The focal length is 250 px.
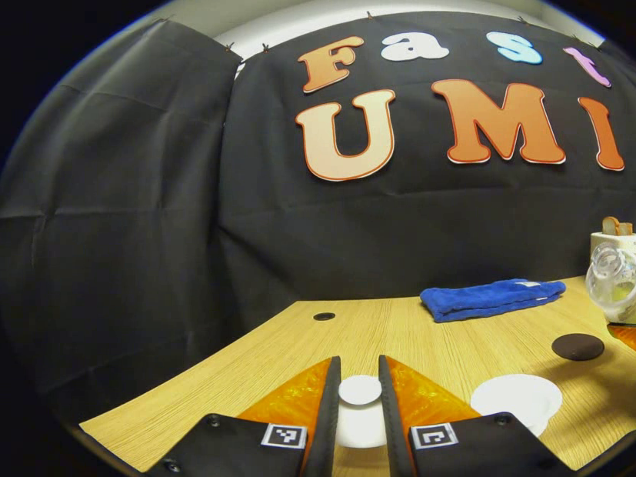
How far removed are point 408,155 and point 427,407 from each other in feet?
2.357

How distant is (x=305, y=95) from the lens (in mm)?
782

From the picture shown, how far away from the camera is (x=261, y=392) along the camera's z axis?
0.286 meters

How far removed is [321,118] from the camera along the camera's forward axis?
0.749 m

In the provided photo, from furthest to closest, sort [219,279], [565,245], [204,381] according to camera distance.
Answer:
[219,279]
[565,245]
[204,381]

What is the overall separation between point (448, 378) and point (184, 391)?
0.402 m

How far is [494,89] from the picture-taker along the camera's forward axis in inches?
19.20

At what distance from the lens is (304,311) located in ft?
2.331

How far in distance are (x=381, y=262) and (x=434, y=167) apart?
1.184 feet

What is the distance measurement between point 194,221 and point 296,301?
1.527 feet

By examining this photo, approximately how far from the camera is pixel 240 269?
2.829ft

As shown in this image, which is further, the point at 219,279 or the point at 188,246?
the point at 219,279

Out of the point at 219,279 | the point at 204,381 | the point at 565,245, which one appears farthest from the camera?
the point at 219,279

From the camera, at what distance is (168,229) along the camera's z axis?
2.030 ft

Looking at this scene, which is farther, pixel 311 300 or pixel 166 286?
pixel 311 300

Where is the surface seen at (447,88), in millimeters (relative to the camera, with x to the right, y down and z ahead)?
(379, -563, 566)

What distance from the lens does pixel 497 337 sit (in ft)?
1.103

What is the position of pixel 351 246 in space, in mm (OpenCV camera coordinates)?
(101, 28, 750)

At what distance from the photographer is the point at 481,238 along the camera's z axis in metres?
0.584

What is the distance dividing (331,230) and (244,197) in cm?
34.3

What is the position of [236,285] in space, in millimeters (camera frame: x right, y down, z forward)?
(-306, 191, 861)

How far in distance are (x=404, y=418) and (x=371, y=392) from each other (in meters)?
0.029

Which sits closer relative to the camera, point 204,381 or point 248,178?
point 204,381
